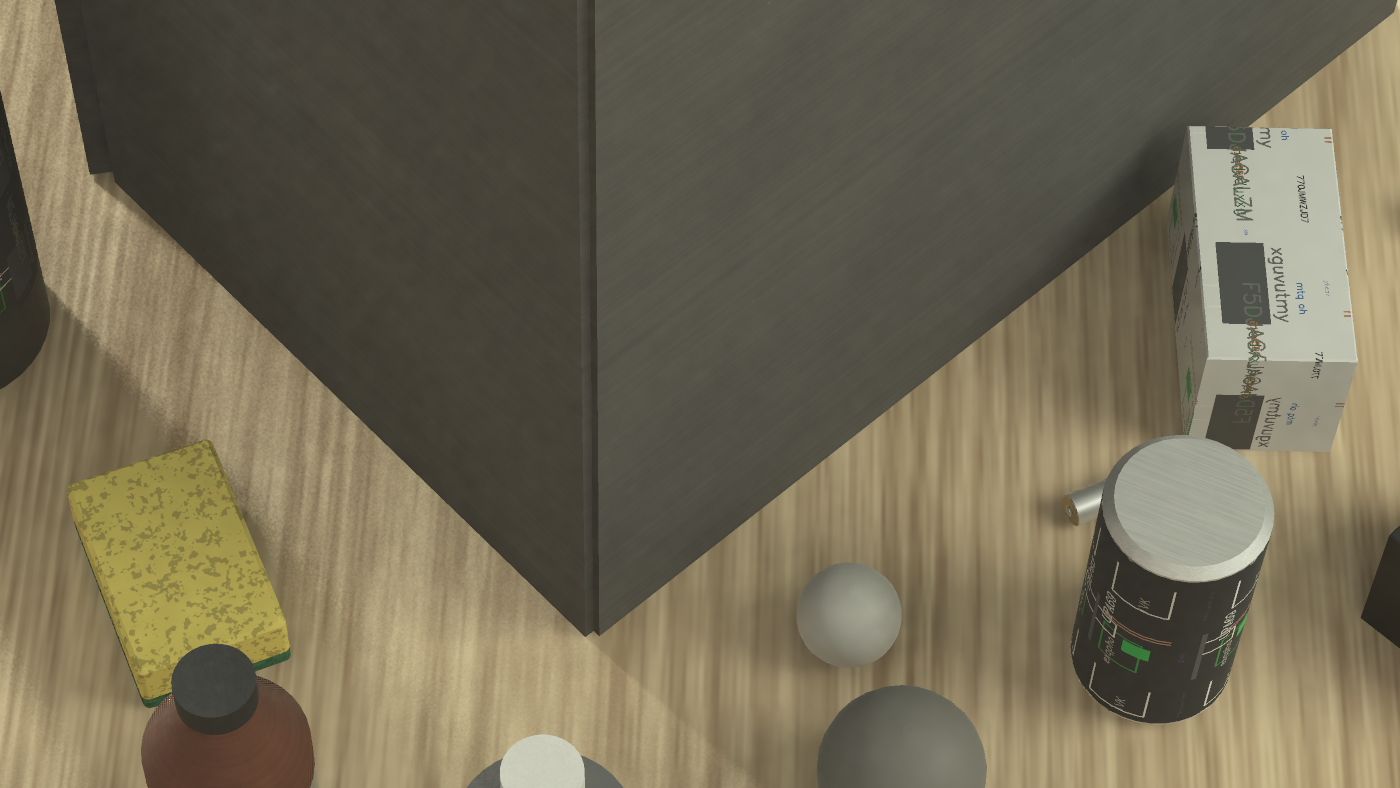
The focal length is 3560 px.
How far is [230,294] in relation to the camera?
1.556m

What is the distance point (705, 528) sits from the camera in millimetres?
1470

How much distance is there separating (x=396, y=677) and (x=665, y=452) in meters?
0.156

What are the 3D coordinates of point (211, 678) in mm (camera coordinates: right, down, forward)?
(-174, 101, 1264)

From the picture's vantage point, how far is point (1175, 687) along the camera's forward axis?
1.416m

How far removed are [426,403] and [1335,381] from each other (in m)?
0.376

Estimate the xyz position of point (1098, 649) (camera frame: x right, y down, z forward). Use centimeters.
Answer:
(15.9, 10.2, 141.9)

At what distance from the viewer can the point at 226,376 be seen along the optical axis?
1.532m

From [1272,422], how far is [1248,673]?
112 millimetres

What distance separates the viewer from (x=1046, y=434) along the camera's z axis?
152.4 cm

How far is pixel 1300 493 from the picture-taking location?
4.953ft

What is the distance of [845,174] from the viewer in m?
1.344

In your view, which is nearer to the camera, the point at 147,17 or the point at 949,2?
the point at 949,2

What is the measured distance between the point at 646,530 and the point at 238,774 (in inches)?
8.78

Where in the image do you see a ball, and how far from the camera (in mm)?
(849, 615), 1426 mm

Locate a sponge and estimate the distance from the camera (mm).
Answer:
(176, 565), 1444 mm

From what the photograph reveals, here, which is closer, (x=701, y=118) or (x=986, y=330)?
(x=701, y=118)

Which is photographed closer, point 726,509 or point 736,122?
point 736,122

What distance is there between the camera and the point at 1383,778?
1435mm
